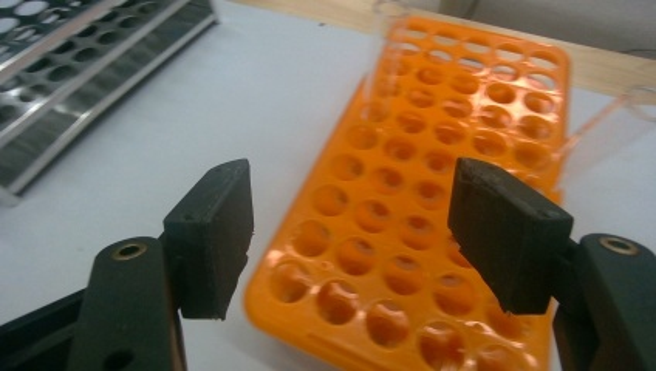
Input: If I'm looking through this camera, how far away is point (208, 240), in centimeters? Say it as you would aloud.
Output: seven centimetres
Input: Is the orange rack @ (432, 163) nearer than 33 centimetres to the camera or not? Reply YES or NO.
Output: YES
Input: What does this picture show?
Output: It shows an open gripper over an orange test tube rack holding clear tubes, with a metal rack off to the left.
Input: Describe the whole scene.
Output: A dark two-fingered gripper is held open above an orange plastic rack full of round holes, which rests on a white surface. Clear tubes stick out of the rack towards its far end and right side. Part of a silver metal rack with holes is visible at the upper left.
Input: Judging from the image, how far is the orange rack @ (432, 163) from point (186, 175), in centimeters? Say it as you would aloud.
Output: seventeen centimetres
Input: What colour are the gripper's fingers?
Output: Black or very dark grey
